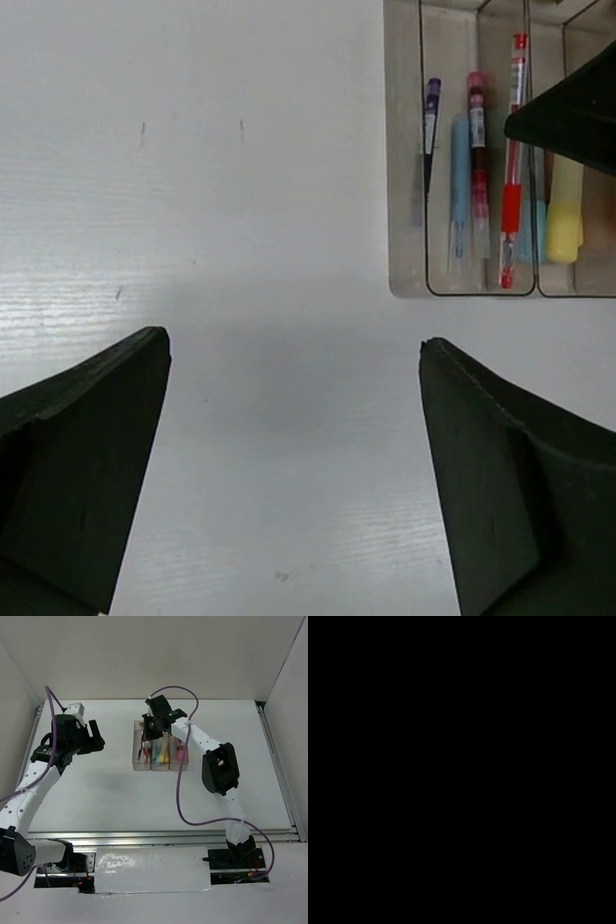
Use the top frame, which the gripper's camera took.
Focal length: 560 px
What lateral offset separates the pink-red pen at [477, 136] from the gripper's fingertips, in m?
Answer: 0.123 m to the right
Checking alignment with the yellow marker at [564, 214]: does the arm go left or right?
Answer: Right
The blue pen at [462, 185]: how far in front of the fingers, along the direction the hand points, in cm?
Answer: 22.9 cm
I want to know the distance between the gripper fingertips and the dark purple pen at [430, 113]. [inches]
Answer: 12.1 in
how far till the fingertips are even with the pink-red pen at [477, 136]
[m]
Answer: 0.259 m
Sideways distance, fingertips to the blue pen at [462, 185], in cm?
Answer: 11.2 cm to the right
